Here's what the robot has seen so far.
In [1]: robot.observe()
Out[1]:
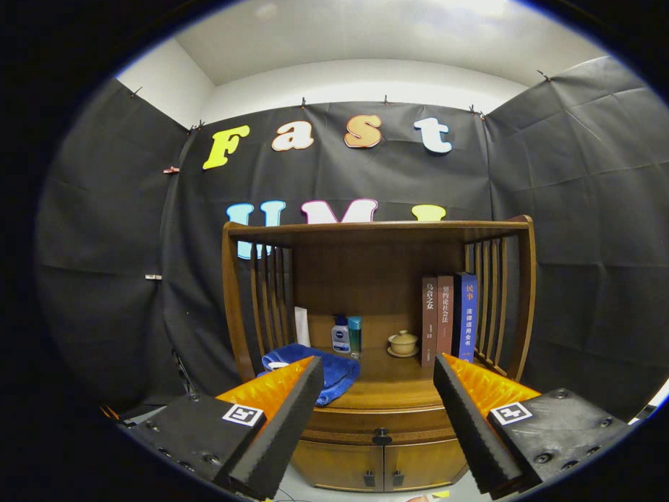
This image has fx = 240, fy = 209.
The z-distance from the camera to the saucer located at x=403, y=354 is 56.9 cm.
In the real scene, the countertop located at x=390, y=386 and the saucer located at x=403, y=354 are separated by 16.2 cm, point to point.
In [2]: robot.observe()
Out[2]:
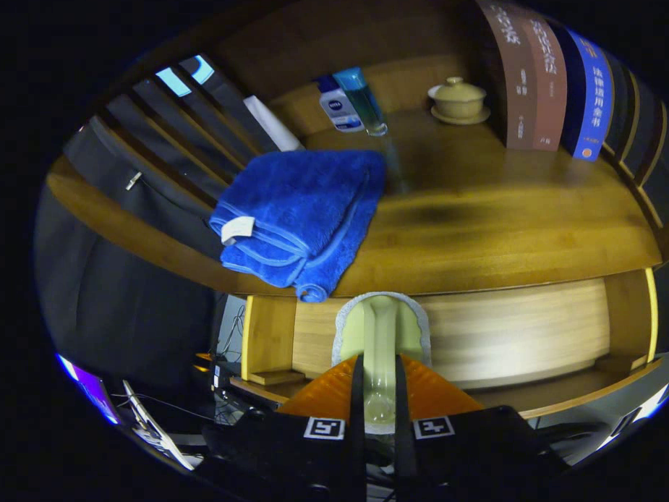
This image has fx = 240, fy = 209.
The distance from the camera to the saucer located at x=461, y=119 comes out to 24.6 cm.
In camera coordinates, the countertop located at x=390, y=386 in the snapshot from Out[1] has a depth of 42.5 cm.
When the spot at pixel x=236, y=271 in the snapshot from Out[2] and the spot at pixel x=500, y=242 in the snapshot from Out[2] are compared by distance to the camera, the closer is the spot at pixel x=500, y=242 in the snapshot from Out[2].
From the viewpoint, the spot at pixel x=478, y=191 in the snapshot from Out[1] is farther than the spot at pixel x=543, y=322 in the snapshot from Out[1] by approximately 29.1 cm.
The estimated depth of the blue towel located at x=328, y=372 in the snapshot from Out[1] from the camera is 42.9 cm.
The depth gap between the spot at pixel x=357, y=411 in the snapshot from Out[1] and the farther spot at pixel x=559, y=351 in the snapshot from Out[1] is 17.8 cm.
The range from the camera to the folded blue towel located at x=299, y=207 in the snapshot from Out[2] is 22.2 cm.
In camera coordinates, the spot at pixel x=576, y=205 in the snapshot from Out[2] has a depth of 14.2 cm.
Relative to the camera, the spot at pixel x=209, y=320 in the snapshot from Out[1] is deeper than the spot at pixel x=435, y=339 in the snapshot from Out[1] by 62.8 cm.
